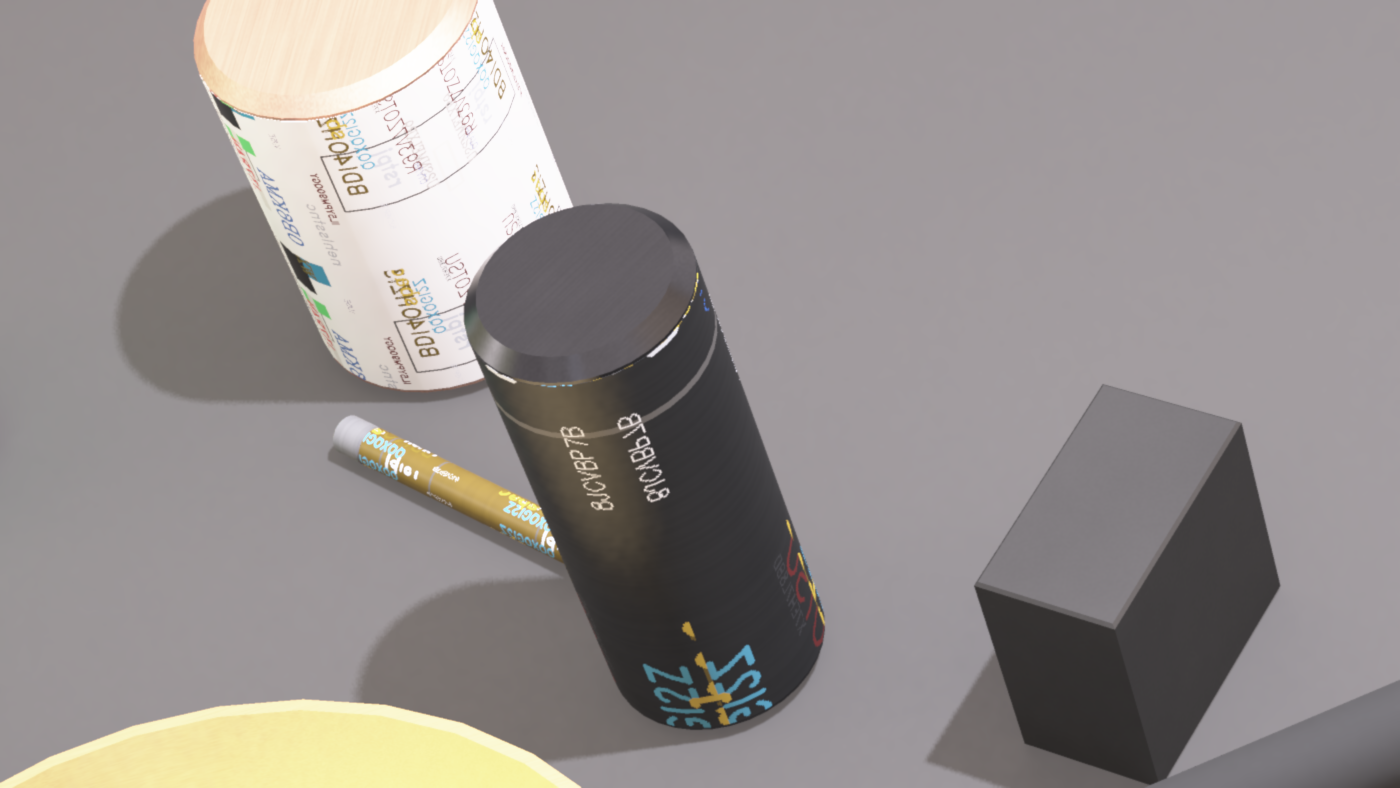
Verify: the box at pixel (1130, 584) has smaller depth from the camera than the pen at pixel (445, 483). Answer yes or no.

yes

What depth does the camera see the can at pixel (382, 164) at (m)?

1.056

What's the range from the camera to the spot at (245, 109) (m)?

1.051

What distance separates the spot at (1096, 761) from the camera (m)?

0.987

